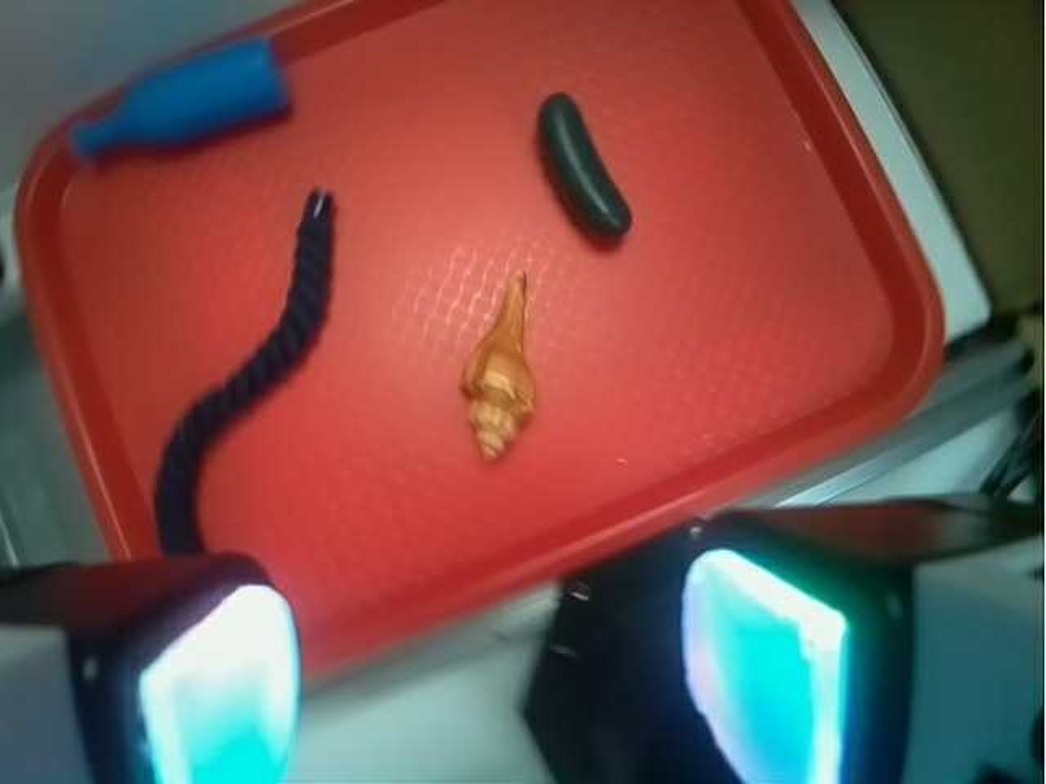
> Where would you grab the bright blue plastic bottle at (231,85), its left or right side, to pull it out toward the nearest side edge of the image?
left
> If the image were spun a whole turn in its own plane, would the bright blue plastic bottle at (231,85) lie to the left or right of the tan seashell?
left
